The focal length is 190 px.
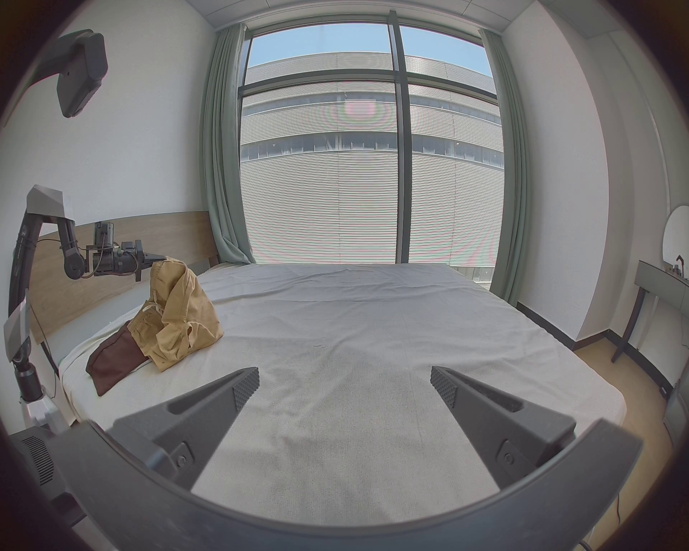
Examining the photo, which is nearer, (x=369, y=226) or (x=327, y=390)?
(x=327, y=390)

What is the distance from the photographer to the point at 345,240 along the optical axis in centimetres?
152.6

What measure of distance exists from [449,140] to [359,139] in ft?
2.448

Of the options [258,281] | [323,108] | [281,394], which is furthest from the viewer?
[323,108]

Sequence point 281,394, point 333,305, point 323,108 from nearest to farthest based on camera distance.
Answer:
point 281,394
point 333,305
point 323,108

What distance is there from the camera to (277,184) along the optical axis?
1.371 metres

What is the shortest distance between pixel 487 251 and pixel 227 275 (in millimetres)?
2135

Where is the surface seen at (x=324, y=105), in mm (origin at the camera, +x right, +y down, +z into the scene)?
(-163, -1400, 1196)

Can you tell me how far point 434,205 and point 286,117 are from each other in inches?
55.90

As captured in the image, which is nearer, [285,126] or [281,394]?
[281,394]

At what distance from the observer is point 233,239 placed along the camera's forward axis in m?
1.382

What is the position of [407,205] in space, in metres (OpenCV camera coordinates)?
(0.483, -0.541, 1.339)

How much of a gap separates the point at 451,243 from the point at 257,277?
1.518 metres

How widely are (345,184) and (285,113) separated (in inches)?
32.16

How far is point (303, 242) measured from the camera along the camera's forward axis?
151.7 centimetres

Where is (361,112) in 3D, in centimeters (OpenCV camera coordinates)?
(14.4, -134.2, 121.9)

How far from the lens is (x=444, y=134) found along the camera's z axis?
1164mm

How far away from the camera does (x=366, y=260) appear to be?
5.195ft

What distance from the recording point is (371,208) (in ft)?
4.786

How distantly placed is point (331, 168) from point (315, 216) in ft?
1.344

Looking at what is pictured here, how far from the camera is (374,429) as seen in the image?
11.09 inches

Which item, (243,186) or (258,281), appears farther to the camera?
(243,186)

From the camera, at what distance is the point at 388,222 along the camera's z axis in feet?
4.910
